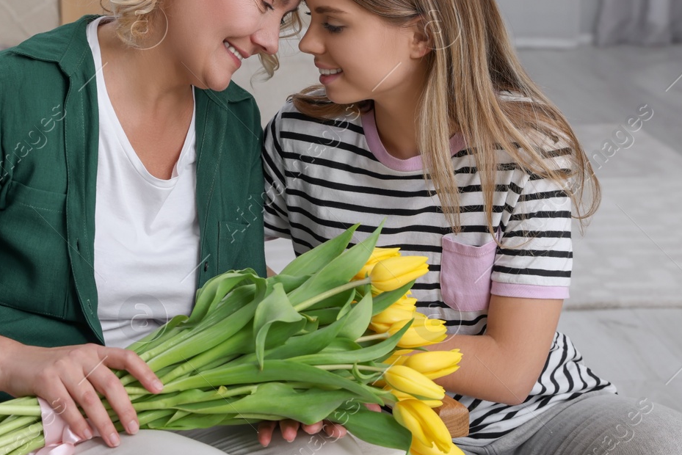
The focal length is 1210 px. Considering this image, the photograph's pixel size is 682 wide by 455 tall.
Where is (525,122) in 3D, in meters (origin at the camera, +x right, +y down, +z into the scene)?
(0.22, -0.13, 1.48)

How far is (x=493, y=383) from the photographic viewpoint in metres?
1.41

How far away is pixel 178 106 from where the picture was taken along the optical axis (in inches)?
59.2

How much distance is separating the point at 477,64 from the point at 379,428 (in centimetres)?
49

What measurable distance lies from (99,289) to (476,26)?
1.79 ft

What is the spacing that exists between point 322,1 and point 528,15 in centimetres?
476

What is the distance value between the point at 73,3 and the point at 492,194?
2901 mm

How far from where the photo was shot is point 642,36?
6.05 metres

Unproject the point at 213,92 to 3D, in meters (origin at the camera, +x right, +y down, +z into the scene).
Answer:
(-0.16, -0.17, 1.54)

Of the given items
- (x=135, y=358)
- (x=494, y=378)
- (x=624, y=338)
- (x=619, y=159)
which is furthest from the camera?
(x=619, y=159)

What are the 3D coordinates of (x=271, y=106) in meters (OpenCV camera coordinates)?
(-0.19, -0.33, 3.32)

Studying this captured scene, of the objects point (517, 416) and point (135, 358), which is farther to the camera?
point (517, 416)

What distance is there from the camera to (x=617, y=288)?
3048 mm

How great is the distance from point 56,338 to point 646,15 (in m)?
5.15

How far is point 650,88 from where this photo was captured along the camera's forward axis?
5.10m

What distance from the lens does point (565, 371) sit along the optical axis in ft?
5.15

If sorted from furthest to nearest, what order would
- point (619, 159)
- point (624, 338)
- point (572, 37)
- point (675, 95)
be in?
point (572, 37), point (675, 95), point (619, 159), point (624, 338)

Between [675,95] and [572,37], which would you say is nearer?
[675,95]

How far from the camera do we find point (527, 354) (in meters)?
1.43

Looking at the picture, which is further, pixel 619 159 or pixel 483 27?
pixel 619 159

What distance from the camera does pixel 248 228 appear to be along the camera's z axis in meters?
1.53

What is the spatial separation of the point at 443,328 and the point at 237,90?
1.69ft

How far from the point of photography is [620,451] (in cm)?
144
